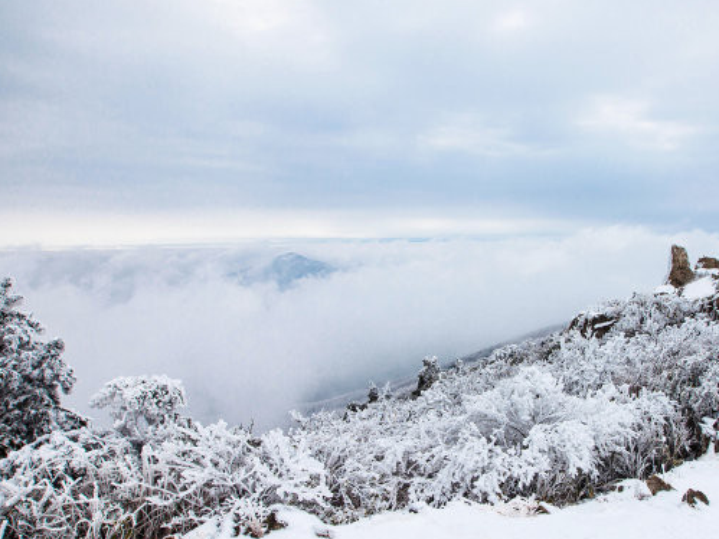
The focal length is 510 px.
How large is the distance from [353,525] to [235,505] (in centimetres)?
106

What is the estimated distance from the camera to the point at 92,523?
4.20 metres

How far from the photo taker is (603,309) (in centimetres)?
1374

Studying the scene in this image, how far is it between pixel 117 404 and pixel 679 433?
7247 millimetres

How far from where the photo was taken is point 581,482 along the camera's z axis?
551 cm

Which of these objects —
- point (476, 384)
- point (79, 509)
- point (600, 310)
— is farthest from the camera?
point (600, 310)

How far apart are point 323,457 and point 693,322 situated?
8.82 meters

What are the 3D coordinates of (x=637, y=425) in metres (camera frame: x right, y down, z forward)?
(3.65, 2.05, 6.39)

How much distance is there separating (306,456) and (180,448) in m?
1.21

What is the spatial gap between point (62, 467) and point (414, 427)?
3.86 metres

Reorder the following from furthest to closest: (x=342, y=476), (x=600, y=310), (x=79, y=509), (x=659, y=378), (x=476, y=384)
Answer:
(x=600, y=310) > (x=476, y=384) > (x=659, y=378) > (x=342, y=476) > (x=79, y=509)

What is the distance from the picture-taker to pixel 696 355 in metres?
8.26

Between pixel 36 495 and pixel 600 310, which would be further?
pixel 600 310

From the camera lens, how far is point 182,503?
478 centimetres

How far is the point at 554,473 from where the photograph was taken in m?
5.28

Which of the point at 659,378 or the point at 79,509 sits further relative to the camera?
the point at 659,378

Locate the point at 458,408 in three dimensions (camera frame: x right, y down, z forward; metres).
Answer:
(1.54, 2.13, 7.64)

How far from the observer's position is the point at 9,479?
15.8 feet

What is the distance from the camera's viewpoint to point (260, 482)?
4854 mm

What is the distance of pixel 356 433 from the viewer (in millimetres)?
6769

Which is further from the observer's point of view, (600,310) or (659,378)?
(600,310)

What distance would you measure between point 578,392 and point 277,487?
17.7 feet

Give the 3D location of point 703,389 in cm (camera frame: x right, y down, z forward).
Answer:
(520, 181, 731)
